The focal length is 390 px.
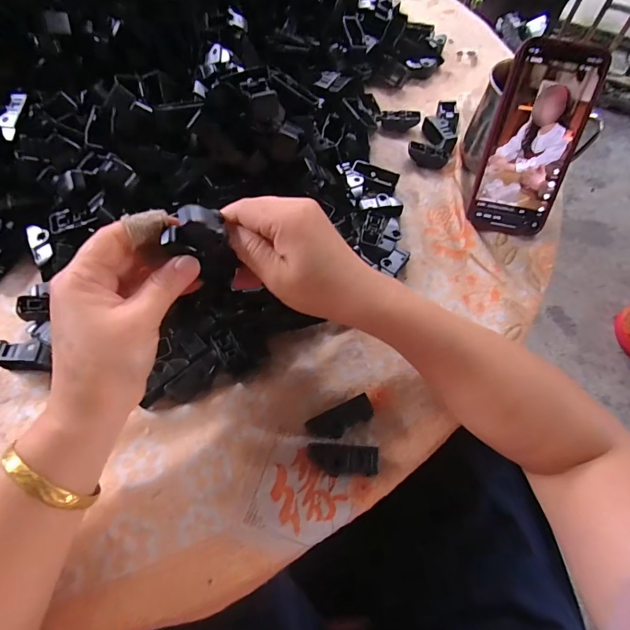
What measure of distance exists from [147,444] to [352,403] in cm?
15.2

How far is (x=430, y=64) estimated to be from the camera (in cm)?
48.9

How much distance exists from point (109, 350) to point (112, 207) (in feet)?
0.493

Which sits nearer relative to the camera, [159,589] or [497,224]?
[159,589]

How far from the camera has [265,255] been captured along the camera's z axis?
0.238 metres

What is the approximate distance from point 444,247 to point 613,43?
4.658 feet

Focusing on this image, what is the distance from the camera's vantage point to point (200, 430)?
0.935ft

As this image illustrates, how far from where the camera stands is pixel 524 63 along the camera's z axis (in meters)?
0.323

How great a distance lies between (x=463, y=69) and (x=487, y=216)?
258mm

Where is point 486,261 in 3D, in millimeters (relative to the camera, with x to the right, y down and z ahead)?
(161, -50, 363)

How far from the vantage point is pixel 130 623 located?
0.779 feet

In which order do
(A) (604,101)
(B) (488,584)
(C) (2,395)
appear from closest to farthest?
(C) (2,395) → (B) (488,584) → (A) (604,101)

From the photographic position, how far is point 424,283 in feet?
1.174

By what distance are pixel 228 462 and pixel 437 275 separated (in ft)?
0.800

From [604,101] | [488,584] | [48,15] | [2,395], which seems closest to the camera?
[2,395]

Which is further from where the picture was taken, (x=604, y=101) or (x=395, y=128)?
(x=604, y=101)

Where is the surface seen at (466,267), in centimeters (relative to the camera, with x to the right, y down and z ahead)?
(14.5, -4.6, 37.2)

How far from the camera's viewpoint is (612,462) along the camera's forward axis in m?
0.254

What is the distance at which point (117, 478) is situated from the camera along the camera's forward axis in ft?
0.881

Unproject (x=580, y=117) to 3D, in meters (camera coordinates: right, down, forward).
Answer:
(0.226, -0.168, 0.328)

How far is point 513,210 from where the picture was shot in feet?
1.225

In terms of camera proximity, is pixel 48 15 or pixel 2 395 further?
pixel 48 15

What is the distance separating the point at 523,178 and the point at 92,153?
37.9 centimetres
